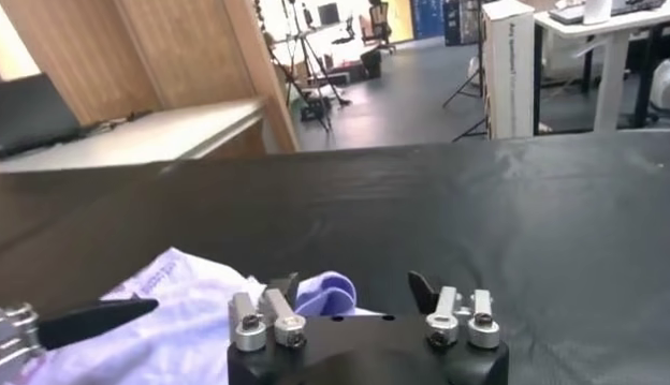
Which is further off, pixel <116, 223> or pixel <450, 44>?
a: pixel <116, 223>
b: pixel <450, 44>
=> b
Which is further off, pixel <10, 298> or pixel <520, 53>?
a: pixel <520, 53>
b: pixel <10, 298>
=> a
Which is further off, pixel <533, 154> or pixel <528, 255>?
a: pixel <533, 154>
b: pixel <528, 255>
=> a
what's the real distance pixel <520, 53> to pixel <116, 223>
a: 62.5 centimetres
b: 112.9 centimetres
=> b
